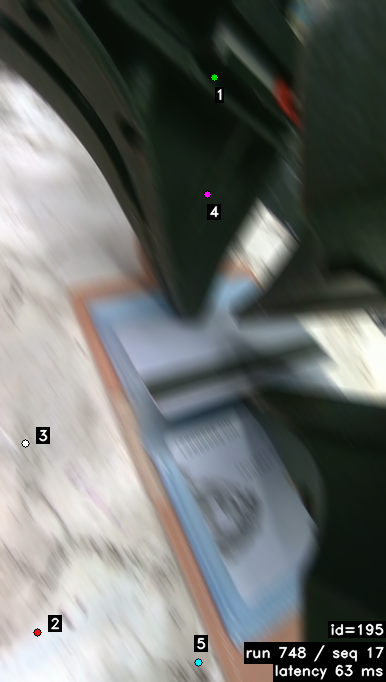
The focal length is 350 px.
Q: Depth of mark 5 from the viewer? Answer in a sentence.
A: The depth is 10.0 centimeters.
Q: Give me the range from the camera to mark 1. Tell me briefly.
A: 11.1 centimeters from the camera.
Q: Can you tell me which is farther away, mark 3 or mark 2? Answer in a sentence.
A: Mark 3 is farther.
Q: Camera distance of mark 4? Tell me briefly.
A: Approximately 13.6 centimeters.
